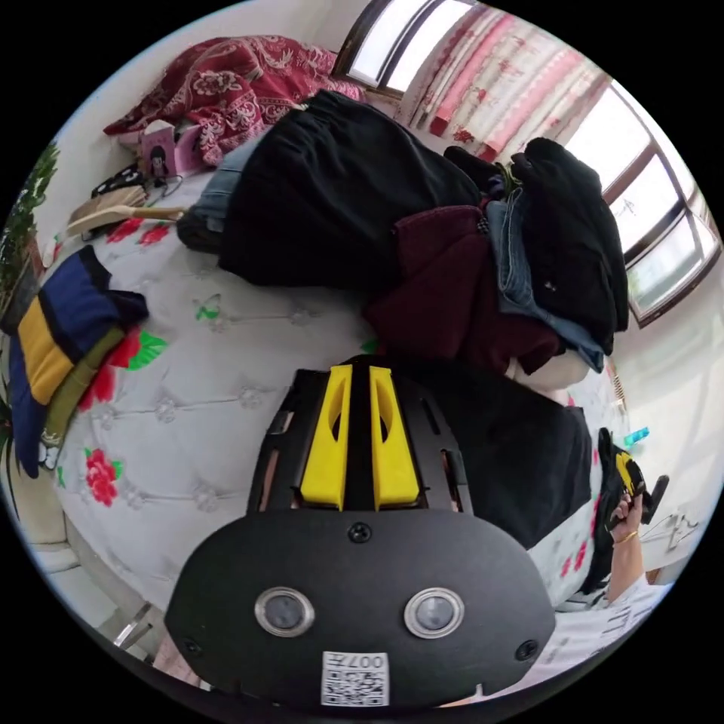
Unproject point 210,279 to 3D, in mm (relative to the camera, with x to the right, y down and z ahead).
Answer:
(-313, -176, 333)

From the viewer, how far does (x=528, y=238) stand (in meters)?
0.286

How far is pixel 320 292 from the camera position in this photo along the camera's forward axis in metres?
0.402

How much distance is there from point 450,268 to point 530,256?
179 millimetres

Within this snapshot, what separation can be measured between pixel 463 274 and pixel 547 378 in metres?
0.379

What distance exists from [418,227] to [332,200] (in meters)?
0.132

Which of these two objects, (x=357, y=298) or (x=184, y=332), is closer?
(x=184, y=332)

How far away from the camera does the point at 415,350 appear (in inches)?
14.30

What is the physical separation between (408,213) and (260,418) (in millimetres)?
379

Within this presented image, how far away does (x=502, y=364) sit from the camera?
375 millimetres

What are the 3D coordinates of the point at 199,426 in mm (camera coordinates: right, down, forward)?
(-247, 88, 248)

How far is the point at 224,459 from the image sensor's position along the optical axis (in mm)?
245

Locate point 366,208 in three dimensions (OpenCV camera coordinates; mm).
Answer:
(2, -214, 238)

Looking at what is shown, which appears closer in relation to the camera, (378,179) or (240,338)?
(378,179)

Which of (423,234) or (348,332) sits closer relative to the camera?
(423,234)

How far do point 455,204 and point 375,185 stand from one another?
165 millimetres

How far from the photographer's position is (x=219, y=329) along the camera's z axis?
12.16 inches

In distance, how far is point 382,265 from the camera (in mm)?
300

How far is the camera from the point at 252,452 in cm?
26.3

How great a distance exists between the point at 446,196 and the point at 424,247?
121 millimetres

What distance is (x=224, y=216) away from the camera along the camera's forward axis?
0.811 ft
